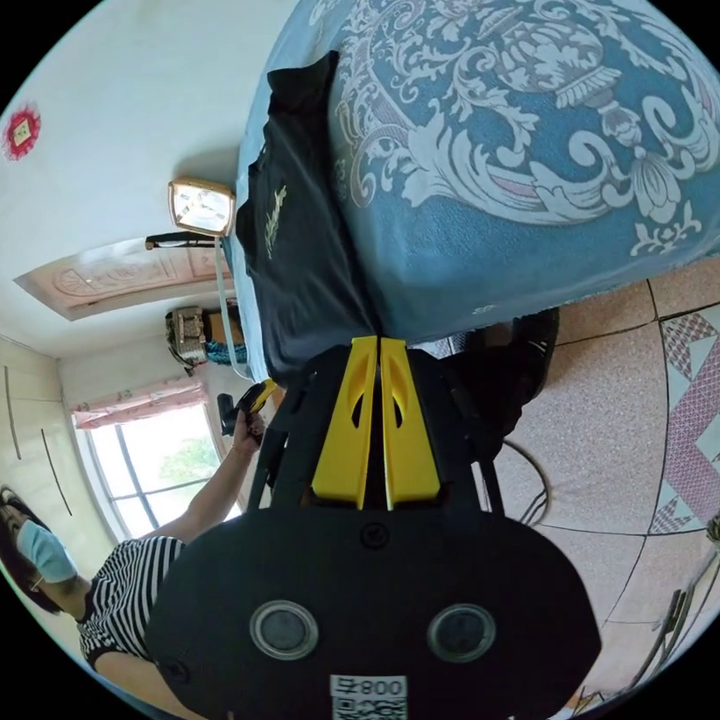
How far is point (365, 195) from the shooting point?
0.175 meters

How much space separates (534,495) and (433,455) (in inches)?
30.73

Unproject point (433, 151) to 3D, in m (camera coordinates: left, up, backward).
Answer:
(-0.042, 0.125, -0.110)

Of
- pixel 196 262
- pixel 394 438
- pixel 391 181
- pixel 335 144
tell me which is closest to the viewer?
pixel 394 438

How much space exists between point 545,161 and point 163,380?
348.4 centimetres

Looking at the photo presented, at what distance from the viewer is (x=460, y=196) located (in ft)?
0.352

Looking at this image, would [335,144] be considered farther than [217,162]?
No

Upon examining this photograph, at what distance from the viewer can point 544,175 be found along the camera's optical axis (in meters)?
0.069

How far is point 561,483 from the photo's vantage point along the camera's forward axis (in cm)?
47.4

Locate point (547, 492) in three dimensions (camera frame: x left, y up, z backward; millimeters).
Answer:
(-523, -387, -512)

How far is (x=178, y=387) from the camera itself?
2.481m

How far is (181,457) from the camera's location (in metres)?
2.682

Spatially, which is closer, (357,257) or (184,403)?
(357,257)

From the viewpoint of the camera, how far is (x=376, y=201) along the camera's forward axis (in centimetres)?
16.6

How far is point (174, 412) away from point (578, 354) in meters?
3.689

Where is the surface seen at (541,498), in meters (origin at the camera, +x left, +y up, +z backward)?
(-0.516, -0.413, -0.526)

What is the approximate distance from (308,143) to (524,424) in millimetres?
737

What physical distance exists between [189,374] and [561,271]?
2.936 meters

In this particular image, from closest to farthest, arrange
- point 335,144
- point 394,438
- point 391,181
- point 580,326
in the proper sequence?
point 394,438 → point 391,181 → point 335,144 → point 580,326

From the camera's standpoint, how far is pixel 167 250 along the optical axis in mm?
1283

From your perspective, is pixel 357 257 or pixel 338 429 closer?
pixel 338 429

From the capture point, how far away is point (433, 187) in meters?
0.119

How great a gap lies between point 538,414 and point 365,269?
0.592 m
